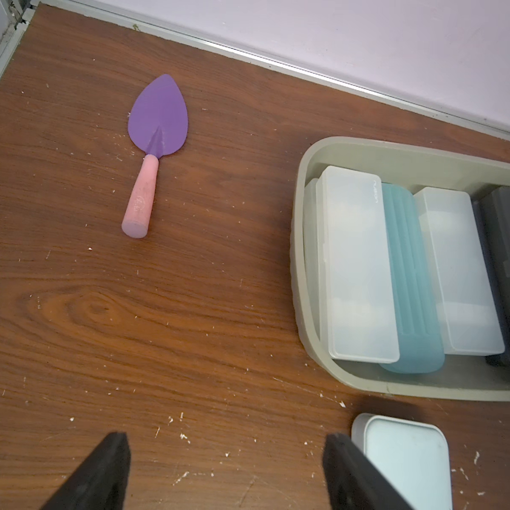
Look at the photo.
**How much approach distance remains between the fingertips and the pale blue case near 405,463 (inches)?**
4 inches

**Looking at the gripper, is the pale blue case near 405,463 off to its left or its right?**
right

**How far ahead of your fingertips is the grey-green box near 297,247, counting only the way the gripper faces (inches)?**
8 inches

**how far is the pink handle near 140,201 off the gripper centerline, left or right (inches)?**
4 inches left

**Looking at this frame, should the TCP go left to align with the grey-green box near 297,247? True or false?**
false

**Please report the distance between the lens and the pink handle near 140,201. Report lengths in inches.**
12 inches

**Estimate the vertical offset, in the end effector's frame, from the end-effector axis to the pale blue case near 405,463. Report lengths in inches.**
7 inches down

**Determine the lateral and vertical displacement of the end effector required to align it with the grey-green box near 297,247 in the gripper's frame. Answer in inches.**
3 inches right, 1 inch down

